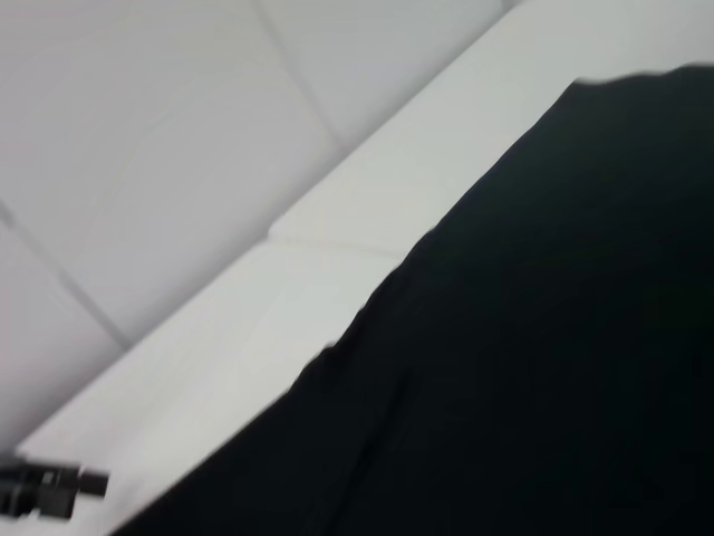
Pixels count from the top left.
Distance of the shirt at column 536, row 381 from the lens? approximately 0.41 m
Distance of the spot at column 388, row 316 from the lens? approximately 0.55 m
Distance of the spot at column 501, row 353 from the lens? approximately 0.45 m
Distance of the spot at column 523, row 220 from the lens? approximately 0.56 m
Distance of the spot at column 646, row 32 from the lens? approximately 0.75 m
Distance of the spot at column 235, row 478 from the lens? approximately 0.47 m
For the log: distance between the spot at column 501, row 353 and the shirt at column 536, row 381? approximately 0.04 m
Report the point-to-point distance between the spot at column 646, row 32 and the spot at column 374, row 305. approximately 0.46 m
